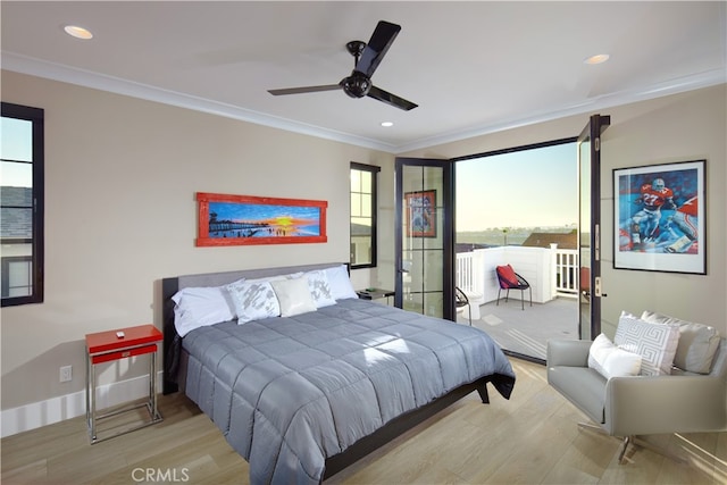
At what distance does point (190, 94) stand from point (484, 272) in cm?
532

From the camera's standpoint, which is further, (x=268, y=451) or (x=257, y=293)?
(x=257, y=293)

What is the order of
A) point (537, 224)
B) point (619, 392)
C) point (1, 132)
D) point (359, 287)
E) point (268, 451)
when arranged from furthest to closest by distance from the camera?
1. point (537, 224)
2. point (359, 287)
3. point (1, 132)
4. point (619, 392)
5. point (268, 451)

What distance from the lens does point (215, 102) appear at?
3332 mm

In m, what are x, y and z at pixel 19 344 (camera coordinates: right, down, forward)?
(-2.42, 0.72, 2.53)

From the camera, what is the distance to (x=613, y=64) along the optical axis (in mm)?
2588

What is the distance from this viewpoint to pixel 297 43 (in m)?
2.31

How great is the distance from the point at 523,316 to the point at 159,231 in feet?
17.2

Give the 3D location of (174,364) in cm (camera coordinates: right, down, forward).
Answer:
(-158, 101, 298)

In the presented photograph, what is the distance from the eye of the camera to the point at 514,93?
124 inches

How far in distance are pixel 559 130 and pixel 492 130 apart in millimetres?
716

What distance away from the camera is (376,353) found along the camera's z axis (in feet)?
7.56

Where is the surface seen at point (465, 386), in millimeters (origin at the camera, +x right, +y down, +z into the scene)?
(768, 1090, 2707)

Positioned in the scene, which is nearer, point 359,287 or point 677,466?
point 677,466

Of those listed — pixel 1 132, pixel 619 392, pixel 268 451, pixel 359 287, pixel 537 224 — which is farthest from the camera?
pixel 537 224

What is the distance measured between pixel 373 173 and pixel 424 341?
9.71 feet

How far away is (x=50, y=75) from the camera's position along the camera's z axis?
2605mm

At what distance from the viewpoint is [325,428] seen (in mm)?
1748

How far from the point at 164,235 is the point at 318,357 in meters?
1.91

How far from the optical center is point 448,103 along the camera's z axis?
342 cm

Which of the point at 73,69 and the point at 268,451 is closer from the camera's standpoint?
the point at 268,451

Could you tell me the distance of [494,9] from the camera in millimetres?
1940

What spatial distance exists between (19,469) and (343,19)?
3.25m
